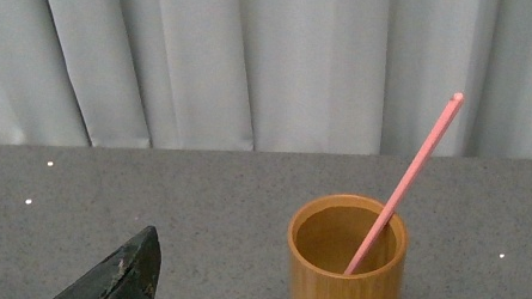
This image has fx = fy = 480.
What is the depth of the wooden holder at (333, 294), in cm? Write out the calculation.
Real size ≈ 7.1 cm
Endpoints: (291, 294), (398, 294)
Apparent size = 398 − 291 = 107 px
Distance from the camera = focal length × real size / apparent size = 480 × 7.1 / 107 = 31.9 cm
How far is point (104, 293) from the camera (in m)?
0.077
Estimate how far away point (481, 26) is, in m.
0.547
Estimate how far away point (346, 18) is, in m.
0.534
